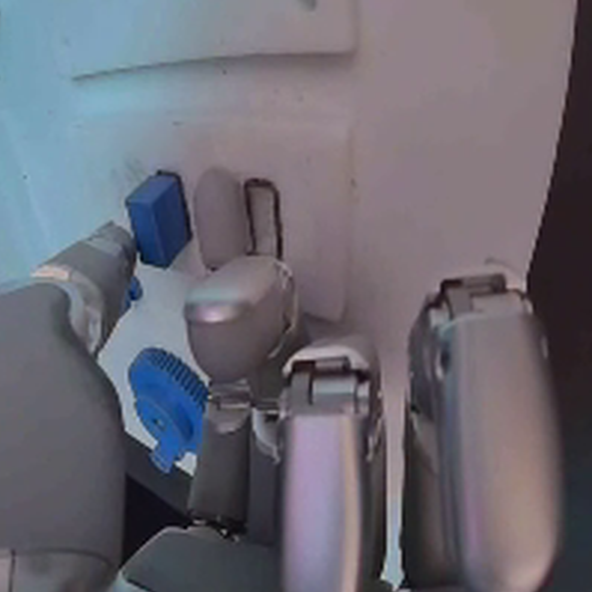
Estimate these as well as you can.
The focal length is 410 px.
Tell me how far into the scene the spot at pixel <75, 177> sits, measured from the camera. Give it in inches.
6.1 inches
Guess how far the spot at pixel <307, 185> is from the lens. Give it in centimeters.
11.1 centimeters
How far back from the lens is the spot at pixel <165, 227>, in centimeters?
12.1 centimeters
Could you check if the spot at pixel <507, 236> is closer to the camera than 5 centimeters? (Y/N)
N
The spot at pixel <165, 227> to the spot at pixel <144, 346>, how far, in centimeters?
10.5 centimeters
